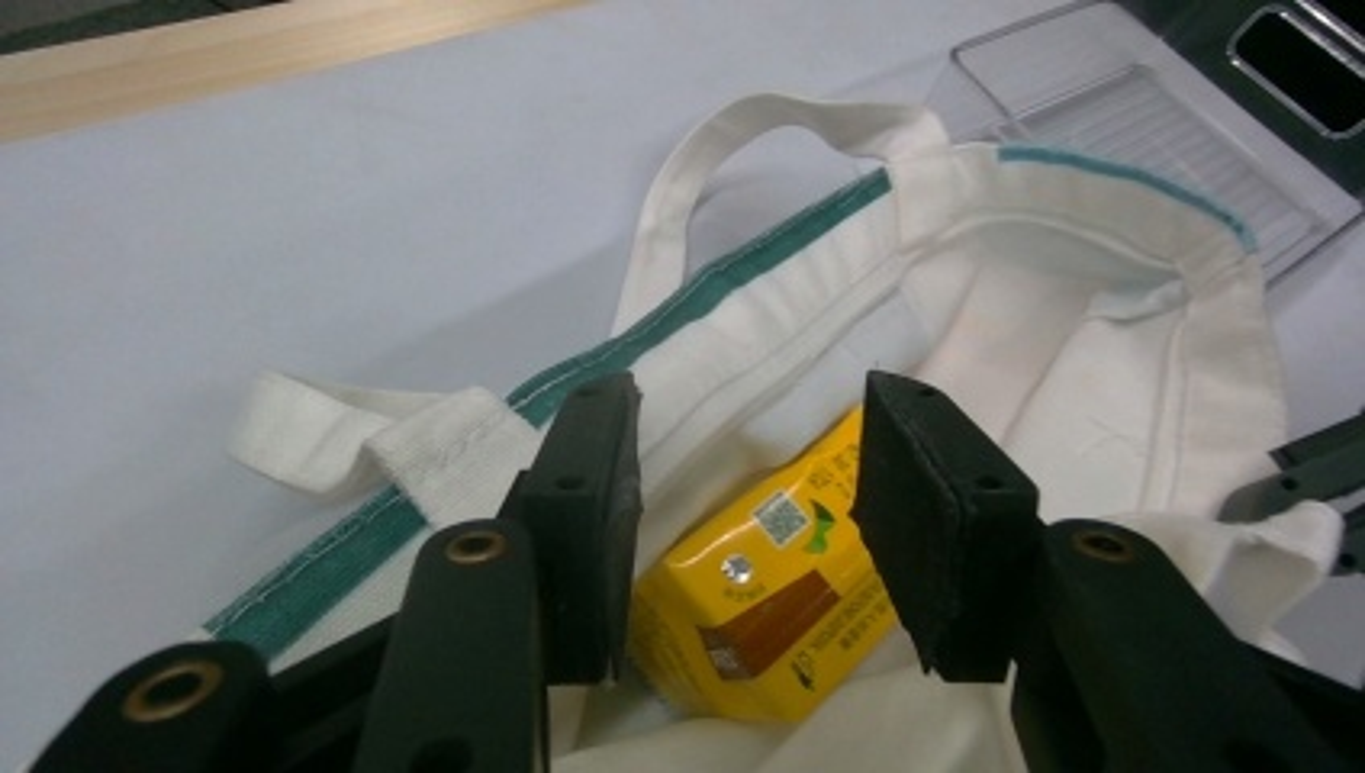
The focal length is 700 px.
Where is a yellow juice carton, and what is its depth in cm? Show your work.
Position in the image: (774, 581)
Endpoints: (726, 506), (852, 670)
Size in the image = √((852 − 726)² + (670 − 506)²) = 207 px
Physical size ≈ 4.2 cm
Distance from the camera = focal length × physical size / size in the image = 700 × 4.2 / 207 = 14.2 cm
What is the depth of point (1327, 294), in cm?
39.7
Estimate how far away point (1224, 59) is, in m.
0.457
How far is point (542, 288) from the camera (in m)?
0.295
